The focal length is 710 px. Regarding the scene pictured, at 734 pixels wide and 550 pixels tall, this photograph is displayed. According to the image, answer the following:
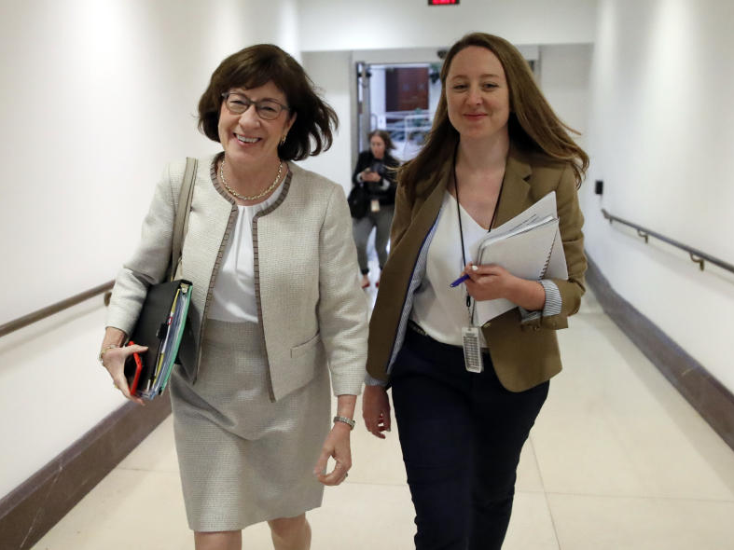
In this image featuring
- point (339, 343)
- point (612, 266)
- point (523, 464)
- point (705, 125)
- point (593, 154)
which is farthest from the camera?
point (593, 154)

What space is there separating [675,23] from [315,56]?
16.0 ft

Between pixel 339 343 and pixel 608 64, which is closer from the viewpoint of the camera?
pixel 339 343

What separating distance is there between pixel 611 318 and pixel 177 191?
17.5 feet

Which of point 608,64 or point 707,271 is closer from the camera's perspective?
point 707,271

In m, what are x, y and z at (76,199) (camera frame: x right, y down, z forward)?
(-1.31, -0.34, 3.20)

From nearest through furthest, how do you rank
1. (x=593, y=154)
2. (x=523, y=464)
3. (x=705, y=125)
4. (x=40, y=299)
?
(x=40, y=299)
(x=523, y=464)
(x=705, y=125)
(x=593, y=154)

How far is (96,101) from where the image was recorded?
3400 millimetres

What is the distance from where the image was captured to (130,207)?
12.5ft

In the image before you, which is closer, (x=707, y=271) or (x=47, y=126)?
(x=47, y=126)

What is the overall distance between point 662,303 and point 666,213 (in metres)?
0.63

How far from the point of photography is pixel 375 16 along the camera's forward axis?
8.16 meters

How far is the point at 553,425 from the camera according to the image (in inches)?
157

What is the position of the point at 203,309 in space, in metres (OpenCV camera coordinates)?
(-0.40, 0.08, 1.75)

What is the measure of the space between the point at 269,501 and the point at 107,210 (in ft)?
6.88

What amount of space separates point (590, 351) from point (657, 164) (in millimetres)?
1461

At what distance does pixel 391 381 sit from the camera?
2025 millimetres

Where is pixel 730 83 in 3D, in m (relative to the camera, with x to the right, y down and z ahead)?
(1.99, -1.05, 3.91)

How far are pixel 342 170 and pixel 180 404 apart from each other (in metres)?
7.34

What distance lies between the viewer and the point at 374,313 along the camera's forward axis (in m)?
1.94

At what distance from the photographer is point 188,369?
1769 millimetres

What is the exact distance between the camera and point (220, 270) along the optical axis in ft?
5.75

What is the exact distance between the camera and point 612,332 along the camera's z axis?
5919 millimetres
